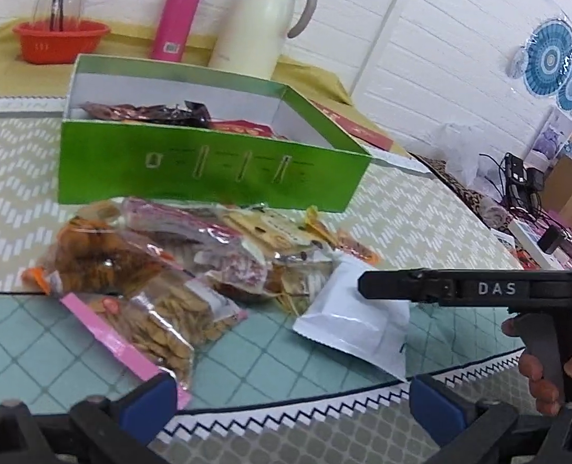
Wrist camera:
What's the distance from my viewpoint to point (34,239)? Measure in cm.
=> about 22.9 centimetres
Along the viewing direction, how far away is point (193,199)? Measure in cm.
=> about 31.7 centimetres
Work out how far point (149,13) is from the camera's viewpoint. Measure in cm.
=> about 67.3 centimetres
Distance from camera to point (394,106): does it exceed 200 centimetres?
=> nope
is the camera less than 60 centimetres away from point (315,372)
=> yep
